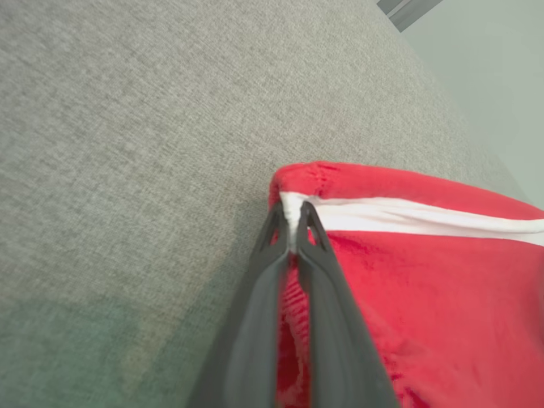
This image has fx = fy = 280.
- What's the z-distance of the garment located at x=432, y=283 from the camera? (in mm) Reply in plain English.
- 165 mm.
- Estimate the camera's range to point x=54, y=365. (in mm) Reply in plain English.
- I'd say 81 mm.
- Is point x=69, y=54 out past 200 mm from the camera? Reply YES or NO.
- NO
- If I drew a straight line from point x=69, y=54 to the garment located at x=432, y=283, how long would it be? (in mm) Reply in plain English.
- approx 209 mm
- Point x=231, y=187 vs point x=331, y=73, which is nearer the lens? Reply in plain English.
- Point x=231, y=187 is closer.
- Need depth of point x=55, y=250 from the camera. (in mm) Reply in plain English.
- Point x=55, y=250 sits about 85 mm away.
